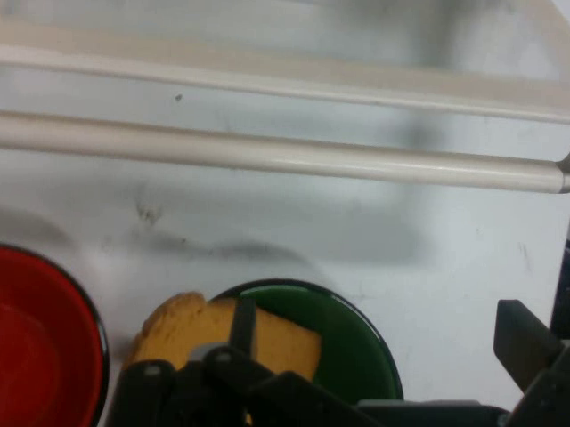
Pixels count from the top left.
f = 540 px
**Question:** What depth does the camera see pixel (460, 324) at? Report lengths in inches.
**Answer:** About 17.7in from the camera.

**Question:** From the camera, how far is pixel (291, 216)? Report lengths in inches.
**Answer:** Roughly 16.8in from the viewpoint.

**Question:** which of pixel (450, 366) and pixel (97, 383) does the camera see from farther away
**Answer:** I'd go with pixel (450, 366).

